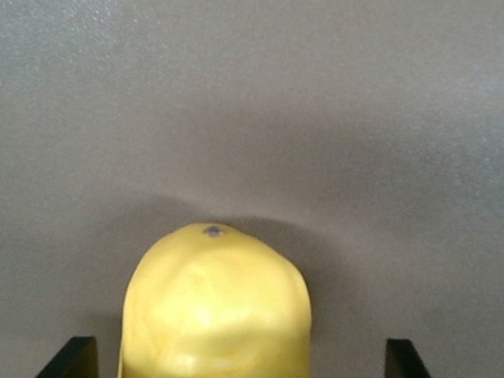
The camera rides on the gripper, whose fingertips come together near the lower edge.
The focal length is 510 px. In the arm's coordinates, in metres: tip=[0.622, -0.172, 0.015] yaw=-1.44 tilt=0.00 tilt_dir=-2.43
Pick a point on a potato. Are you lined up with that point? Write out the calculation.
Potato: at (214, 360)
Spot straight below the gripper: (242, 373)
Offset right in the picture ≈ -0.004 m
Offset up in the picture ≈ 0.022 m
Picture right, in the arm's axes = (cos(yaw), sin(yaw)) = (cos(-1.44), sin(-1.44)) = (0.130, -0.991)
Picture up, in the arm's axes = (-sin(yaw), cos(yaw)) = (0.991, 0.130)
Move = offset right × picture right + offset up × picture up = -0.004 × (0.130, -0.991) + 0.022 × (0.991, 0.130) = (0.021, 0.007) m
Target = tip + move = (0.622, -0.172) + (0.021, 0.007) = (0.643, -0.165) m
Distance to move = √(0.021² + 0.007²) = 0.022 m
Lined up (within 0.02 m)? 0.022 ≥ 0.02, so no
